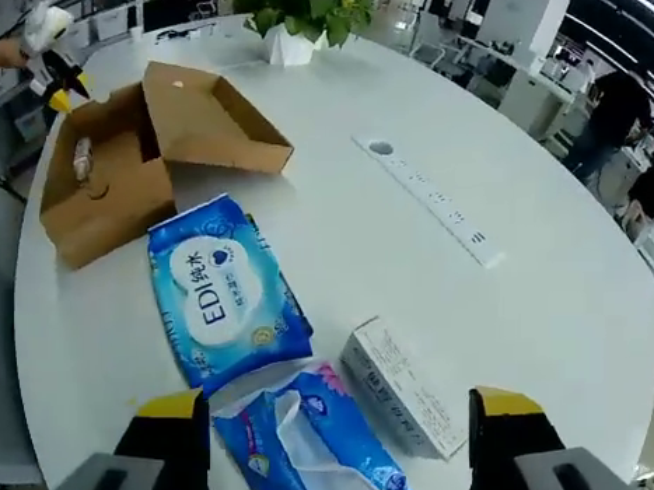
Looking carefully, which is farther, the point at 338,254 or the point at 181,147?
the point at 338,254

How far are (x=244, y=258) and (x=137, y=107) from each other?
0.402 meters

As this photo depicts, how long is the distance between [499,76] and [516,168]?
4.152m

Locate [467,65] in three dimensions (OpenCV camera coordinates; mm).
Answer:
(1950, -2618, 3296)

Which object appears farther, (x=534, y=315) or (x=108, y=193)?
(x=534, y=315)

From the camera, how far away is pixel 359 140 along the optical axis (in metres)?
0.469

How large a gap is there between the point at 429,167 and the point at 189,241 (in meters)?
0.375

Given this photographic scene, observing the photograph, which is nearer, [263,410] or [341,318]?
[263,410]

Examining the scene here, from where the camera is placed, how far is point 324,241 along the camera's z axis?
1.072 ft

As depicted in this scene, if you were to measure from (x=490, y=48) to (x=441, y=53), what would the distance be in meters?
0.847

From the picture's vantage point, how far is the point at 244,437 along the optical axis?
0.160 meters

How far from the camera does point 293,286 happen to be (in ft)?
0.941

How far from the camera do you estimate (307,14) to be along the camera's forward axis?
52.4 centimetres

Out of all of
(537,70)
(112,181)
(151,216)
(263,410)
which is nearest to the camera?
(263,410)

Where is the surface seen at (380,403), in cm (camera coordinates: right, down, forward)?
(4.1, 12.5, 20.5)

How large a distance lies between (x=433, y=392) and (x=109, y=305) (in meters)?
0.309

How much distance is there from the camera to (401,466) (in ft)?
0.620

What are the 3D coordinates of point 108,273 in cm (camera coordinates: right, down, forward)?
(-24.3, 2.7, 26.1)

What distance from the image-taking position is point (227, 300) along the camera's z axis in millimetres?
228

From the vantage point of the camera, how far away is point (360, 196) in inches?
15.02

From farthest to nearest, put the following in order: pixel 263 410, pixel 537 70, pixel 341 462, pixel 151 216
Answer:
pixel 537 70 → pixel 151 216 → pixel 263 410 → pixel 341 462

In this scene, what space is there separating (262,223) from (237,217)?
2.00 inches

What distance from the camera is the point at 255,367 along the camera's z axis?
204 millimetres
